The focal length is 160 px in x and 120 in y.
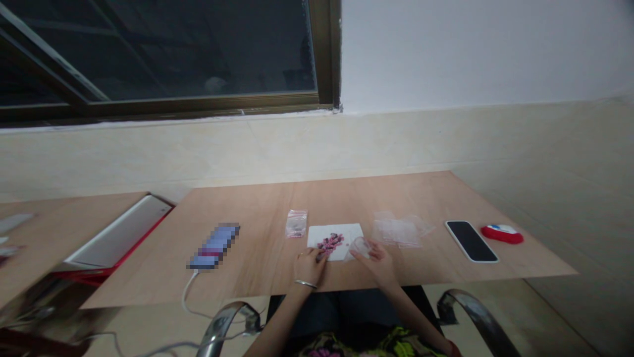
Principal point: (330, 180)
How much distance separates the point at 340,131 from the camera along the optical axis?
1.839ft

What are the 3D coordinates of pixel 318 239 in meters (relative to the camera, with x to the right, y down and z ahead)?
(-0.038, 0.245, 0.505)

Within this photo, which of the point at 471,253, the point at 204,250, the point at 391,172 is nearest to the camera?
the point at 471,253

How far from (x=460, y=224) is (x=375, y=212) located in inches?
10.24

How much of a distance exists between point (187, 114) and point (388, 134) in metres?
0.654

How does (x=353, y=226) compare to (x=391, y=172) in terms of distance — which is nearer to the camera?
(x=353, y=226)

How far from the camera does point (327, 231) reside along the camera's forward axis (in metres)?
0.530

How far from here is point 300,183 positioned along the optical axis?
76.7 cm

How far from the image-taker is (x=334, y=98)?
1.594 feet

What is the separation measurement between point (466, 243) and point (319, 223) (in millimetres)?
438

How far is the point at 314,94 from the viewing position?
0.481m

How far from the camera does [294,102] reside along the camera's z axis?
0.488 metres

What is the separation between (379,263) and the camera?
331 mm

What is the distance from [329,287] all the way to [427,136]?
70.1 cm

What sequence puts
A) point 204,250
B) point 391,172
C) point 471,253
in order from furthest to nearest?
point 391,172 > point 204,250 > point 471,253

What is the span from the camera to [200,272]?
1.472ft

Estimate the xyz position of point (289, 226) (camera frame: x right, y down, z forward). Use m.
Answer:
(-0.138, 0.207, 0.547)

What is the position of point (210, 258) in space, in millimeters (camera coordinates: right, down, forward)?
(-347, 299, 468)

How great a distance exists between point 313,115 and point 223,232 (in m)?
0.572

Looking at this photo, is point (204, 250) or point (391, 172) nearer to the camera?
point (204, 250)

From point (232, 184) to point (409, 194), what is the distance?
2.548ft

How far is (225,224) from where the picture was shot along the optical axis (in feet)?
1.719
